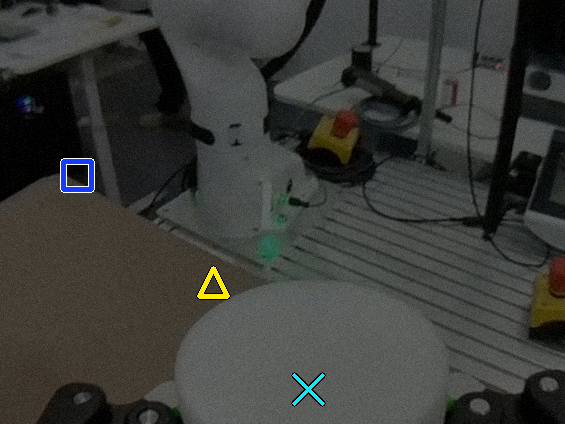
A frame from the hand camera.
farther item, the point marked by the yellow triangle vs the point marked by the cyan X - the point marked by the yellow triangle
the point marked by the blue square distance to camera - 104.2 in
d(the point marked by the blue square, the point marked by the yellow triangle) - 92.3 in
